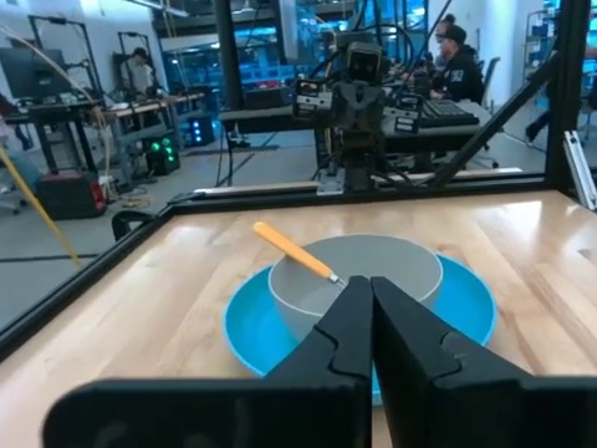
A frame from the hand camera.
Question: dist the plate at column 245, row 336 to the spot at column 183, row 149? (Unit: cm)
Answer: 578.5

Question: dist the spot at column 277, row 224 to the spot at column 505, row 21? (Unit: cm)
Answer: 518.8

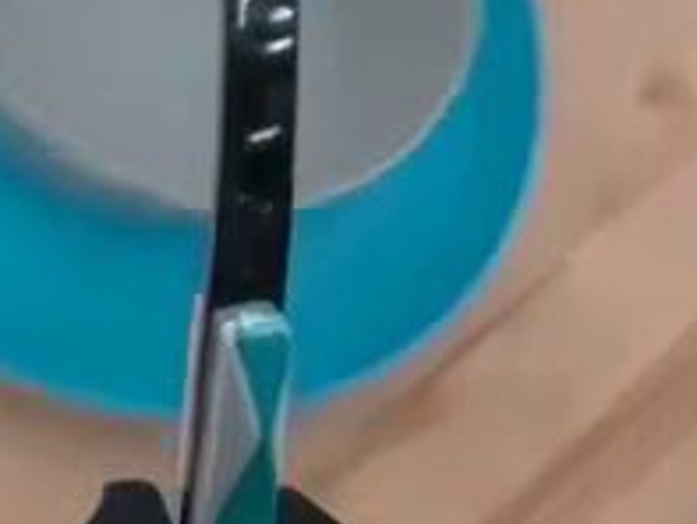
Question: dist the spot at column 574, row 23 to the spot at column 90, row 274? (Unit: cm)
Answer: 21.5

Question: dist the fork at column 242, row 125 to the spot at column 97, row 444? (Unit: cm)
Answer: 23.4

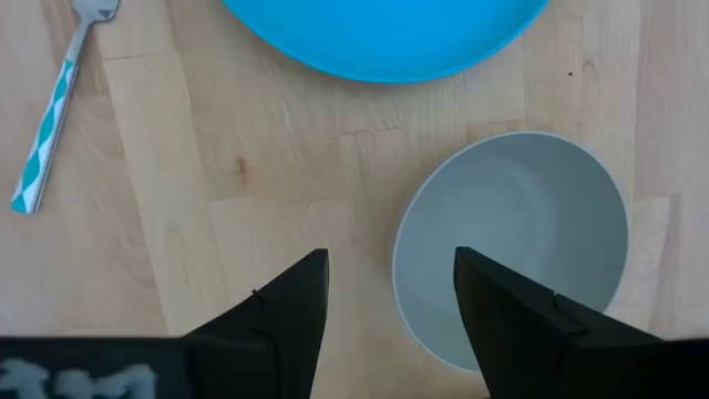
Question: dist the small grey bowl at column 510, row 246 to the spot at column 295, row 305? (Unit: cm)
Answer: 24.1

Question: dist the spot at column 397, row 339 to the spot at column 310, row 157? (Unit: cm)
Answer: 15.1

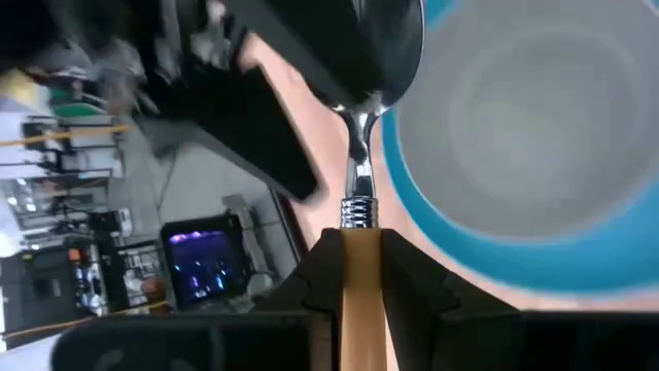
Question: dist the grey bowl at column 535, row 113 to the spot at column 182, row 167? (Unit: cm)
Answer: 399.2

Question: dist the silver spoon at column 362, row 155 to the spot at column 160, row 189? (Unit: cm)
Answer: 513.2

